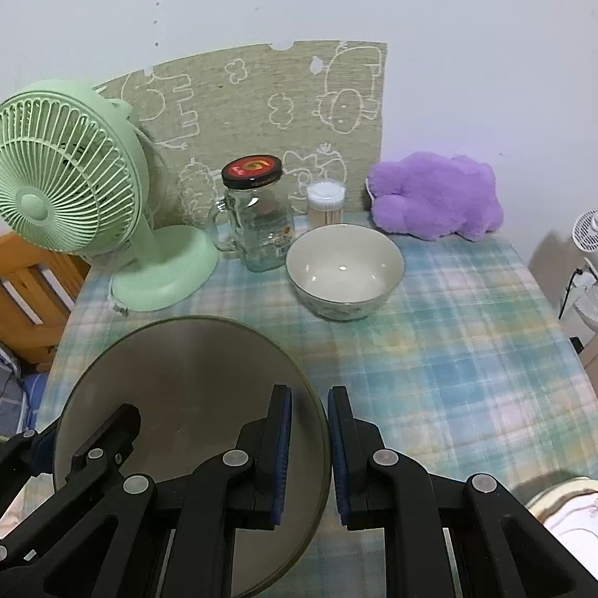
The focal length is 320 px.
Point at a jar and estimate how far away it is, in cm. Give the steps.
Position in the image: (325, 196)
Edge pixels: (307, 205), (343, 203)
Apparent size = √((343 − 307)² + (205 − 203)²) = 36 px
Actual size ≈ 4.9 cm
Depth = focal length × actual size / apparent size = 320 × 4.9 / 36 = 43.6 cm
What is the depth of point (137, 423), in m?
0.14
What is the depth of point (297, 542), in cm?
8.9
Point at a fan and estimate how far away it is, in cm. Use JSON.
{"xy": [64, 163], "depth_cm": 18.4}
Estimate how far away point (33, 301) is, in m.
0.54
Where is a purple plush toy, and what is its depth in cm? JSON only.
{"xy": [429, 196], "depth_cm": 41.1}
